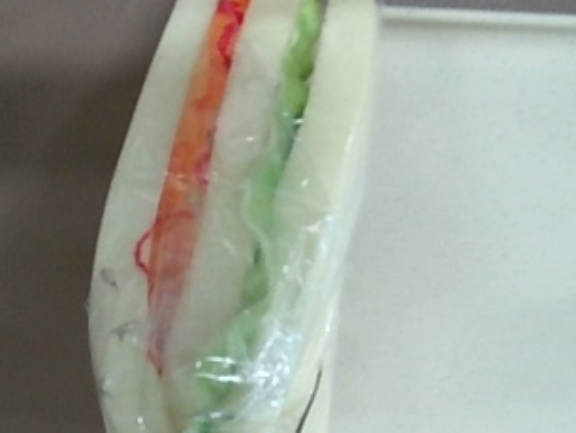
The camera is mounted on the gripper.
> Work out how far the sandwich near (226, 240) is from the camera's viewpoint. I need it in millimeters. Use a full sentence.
The distance between the lens and the sandwich near (226, 240) is 135 mm.
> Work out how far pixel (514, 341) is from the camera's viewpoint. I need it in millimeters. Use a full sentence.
The distance between the lens and pixel (514, 341) is 243 mm.
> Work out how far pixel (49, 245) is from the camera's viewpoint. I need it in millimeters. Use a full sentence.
The distance between the lens and pixel (49, 245) is 223 mm.
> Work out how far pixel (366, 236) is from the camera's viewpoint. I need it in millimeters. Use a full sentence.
The distance between the lens and pixel (366, 236) is 229 mm.
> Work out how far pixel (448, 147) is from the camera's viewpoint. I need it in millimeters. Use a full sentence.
The distance between the lens and pixel (448, 147) is 224 mm.
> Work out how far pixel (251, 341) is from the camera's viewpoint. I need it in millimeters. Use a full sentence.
The distance between the lens and pixel (251, 341) is 130 mm.
